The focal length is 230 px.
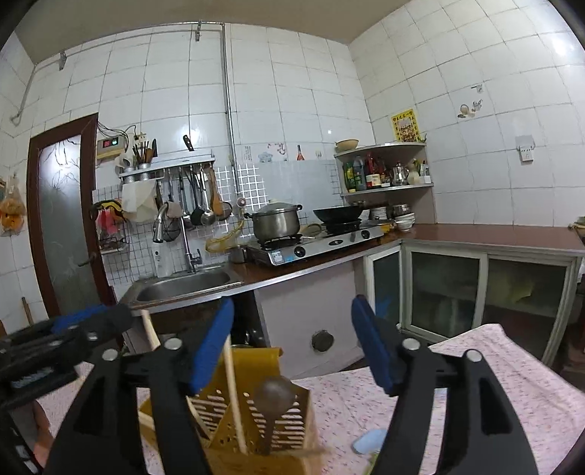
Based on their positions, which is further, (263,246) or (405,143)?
(405,143)

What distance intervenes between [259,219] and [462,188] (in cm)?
142.6

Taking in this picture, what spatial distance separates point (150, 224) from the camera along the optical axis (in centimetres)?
120.2

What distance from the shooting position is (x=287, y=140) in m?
1.581

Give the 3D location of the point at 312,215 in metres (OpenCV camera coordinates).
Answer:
(0.145, -0.164, 1.696)

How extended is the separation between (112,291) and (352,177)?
6.238 ft

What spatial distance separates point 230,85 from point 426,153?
1573 millimetres

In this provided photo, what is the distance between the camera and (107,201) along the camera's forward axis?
3.039ft

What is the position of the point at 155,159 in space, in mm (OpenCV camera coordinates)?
(-822, -468, 1163)

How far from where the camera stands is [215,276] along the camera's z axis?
1.111 m

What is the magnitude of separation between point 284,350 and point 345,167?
4.645 feet

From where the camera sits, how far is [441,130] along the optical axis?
1.346 metres

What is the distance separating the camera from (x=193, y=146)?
1.294 meters

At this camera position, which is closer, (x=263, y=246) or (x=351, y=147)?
(x=263, y=246)

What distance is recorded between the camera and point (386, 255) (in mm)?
1234

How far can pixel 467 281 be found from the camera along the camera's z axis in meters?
0.930

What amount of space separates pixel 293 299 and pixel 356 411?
2.663 ft

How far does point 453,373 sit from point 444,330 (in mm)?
1423

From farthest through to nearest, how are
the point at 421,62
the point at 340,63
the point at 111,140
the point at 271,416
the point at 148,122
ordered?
the point at 340,63 > the point at 421,62 > the point at 148,122 > the point at 111,140 > the point at 271,416

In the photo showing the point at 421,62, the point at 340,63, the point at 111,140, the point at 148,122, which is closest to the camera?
the point at 111,140

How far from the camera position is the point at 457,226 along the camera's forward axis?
4.315 ft

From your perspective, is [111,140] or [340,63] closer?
[111,140]

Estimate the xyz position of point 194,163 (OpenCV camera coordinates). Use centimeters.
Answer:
(-56.7, -43.1, 121.0)
